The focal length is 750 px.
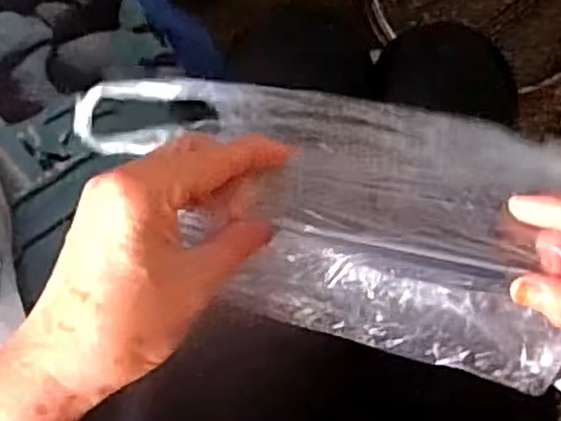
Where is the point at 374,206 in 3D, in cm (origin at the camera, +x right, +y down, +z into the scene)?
(4.8, -0.2, 37.5)

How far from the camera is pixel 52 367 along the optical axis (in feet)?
1.03

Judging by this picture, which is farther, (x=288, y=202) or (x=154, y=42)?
(x=154, y=42)

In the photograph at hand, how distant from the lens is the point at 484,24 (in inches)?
41.36

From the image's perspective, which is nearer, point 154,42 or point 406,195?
point 406,195

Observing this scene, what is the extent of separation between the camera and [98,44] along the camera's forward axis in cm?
57.1

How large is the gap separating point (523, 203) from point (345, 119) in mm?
107

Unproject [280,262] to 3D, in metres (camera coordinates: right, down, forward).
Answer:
(0.001, 0.027, 0.386)

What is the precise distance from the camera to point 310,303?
0.39 meters

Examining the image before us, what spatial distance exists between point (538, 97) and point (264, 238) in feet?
2.61

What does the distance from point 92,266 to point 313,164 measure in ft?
0.40

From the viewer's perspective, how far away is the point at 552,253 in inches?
14.05

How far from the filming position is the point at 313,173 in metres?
0.38

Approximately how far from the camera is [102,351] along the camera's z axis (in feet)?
1.03

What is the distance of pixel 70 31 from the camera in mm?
569

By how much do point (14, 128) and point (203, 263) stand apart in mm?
270

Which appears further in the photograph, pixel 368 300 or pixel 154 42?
pixel 154 42

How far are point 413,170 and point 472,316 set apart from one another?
0.08 meters

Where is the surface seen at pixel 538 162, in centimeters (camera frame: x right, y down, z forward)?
(14.2, -2.6, 39.8)

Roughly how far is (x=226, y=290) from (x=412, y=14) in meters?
0.75

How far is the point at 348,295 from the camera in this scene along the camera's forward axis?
1.257ft
